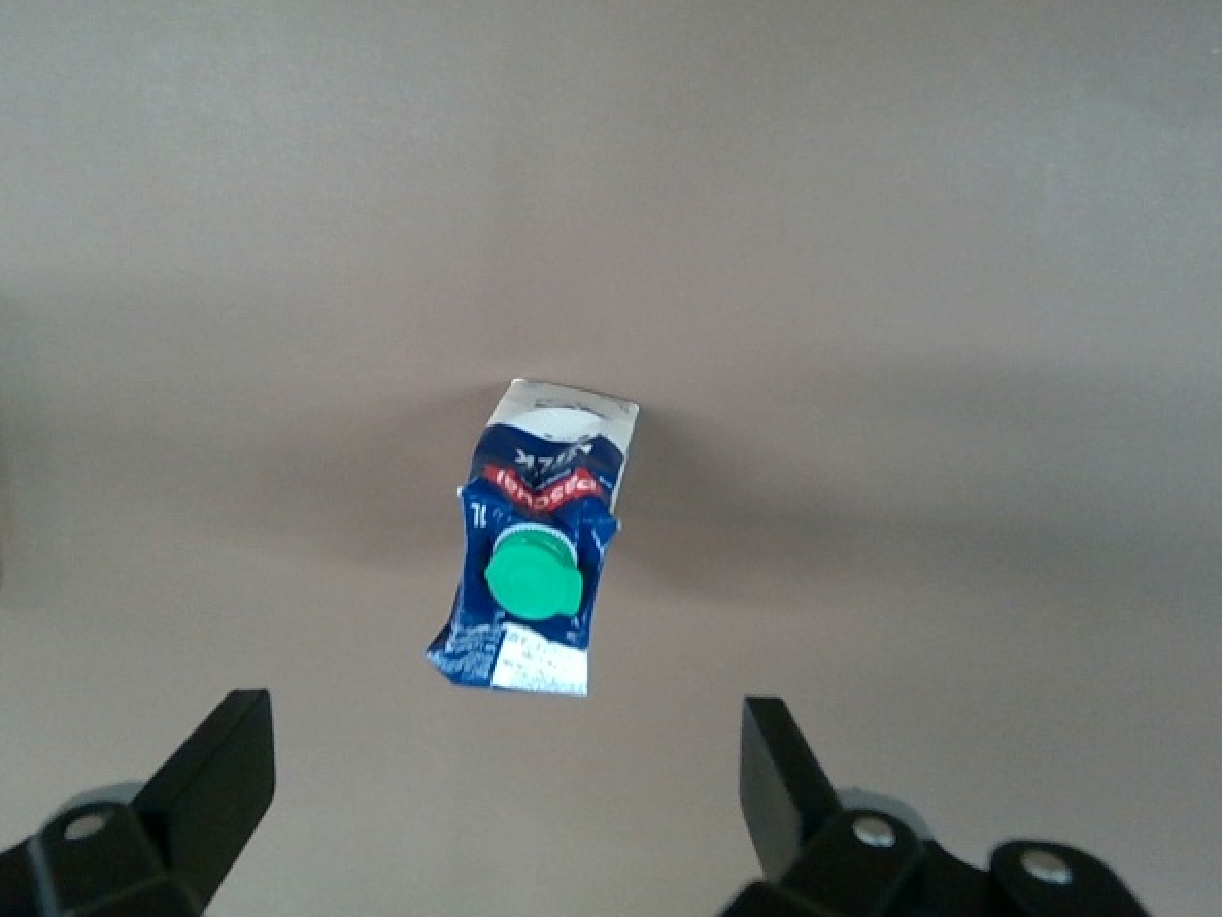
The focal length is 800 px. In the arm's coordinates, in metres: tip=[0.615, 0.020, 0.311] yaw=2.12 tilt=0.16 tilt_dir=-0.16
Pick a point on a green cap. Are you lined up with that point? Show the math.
Green cap: pixel (532, 575)
Where the gripper would land: (572, 500)
Gap right in the picture: about -0.013 m
Gap up in the picture: about -0.020 m
Picture right, in the arm's axes = (cos(yaw), sin(yaw)) = (cos(2.12), sin(2.12)) = (-0.522, 0.853)
Picture up, in the arm's axes = (-sin(yaw), cos(yaw)) = (-0.853, -0.522)
Move = gap right * picture right + gap up * picture up = -0.013 * (-0.522, 0.853) + (-0.020) * (-0.853, -0.522) = (0.024, -0.001) m
New position = tip + move = (0.615, 0.020) + (0.024, -0.001) = (0.639, 0.019) m
Distance to move = sqrt(0.024^2 + (-0.001)^2) = 0.024 m
Lined up (within 0.02 m)? 0.024 >= 0.02, so no
